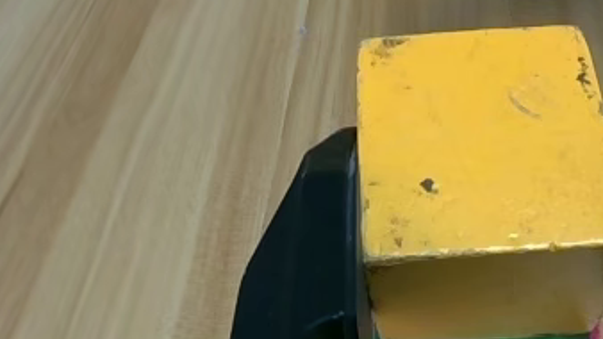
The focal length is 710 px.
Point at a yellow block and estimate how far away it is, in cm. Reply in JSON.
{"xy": [498, 236], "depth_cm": 10.2}
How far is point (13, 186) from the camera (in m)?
0.272
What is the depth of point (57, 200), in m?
0.264
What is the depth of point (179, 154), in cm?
27.3
